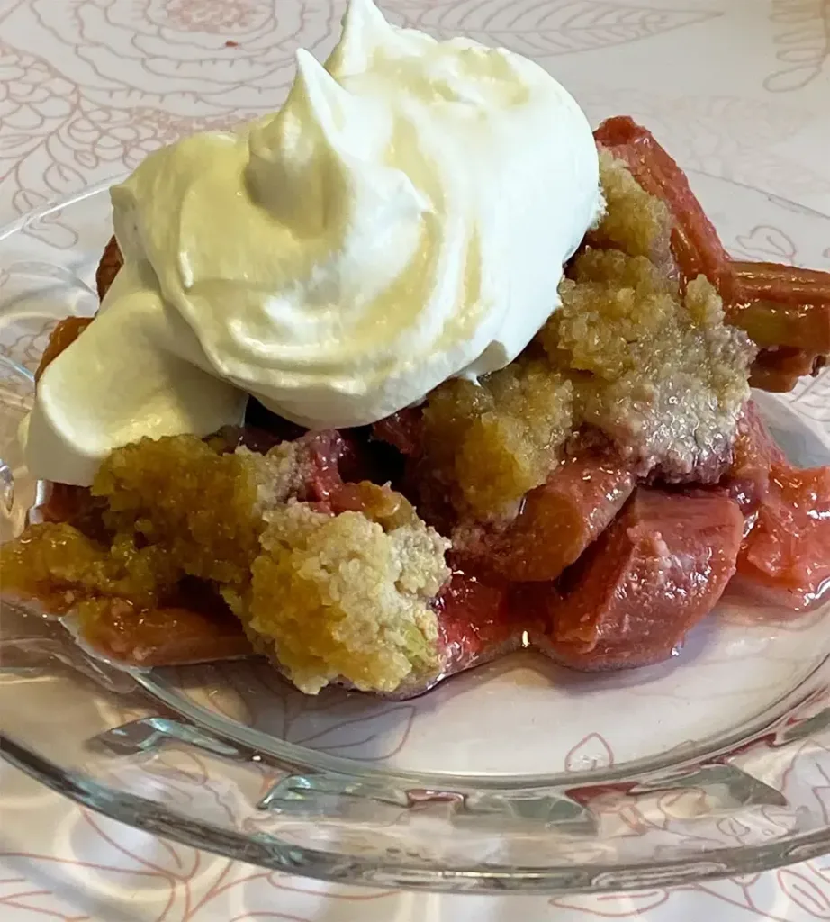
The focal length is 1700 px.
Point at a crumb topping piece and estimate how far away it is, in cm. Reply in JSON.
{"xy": [345, 598], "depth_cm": 22.1}
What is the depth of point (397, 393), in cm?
23.1
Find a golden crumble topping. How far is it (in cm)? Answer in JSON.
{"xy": [651, 364], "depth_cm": 24.7}
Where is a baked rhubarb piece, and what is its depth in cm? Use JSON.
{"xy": [645, 581], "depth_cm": 24.1}
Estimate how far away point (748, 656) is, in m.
0.256
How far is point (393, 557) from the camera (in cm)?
22.9
